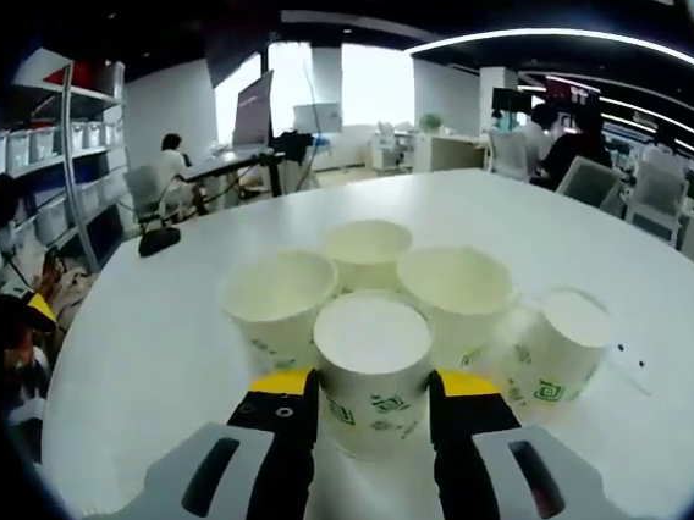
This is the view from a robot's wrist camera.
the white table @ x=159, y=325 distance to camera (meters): 0.232
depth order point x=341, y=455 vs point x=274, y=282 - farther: point x=274, y=282
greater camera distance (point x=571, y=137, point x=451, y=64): point x=451, y=64
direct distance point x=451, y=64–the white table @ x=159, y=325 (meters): 6.753
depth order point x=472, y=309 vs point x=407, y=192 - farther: point x=407, y=192
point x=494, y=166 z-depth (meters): 2.074
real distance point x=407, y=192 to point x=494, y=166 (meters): 2.075
